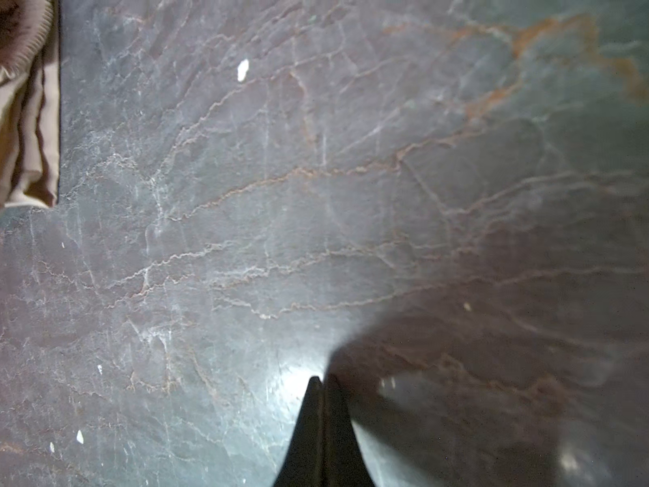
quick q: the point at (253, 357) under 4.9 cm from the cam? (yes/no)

no

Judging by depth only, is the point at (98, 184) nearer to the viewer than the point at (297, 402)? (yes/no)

no

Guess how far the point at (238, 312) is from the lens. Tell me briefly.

Estimated at 11.5 cm.

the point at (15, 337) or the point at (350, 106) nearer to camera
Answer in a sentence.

The closer one is the point at (350, 106).

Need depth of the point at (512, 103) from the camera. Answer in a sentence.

It's about 7.1 cm away.

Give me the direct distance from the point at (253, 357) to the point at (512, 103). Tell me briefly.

About 11.8 cm.

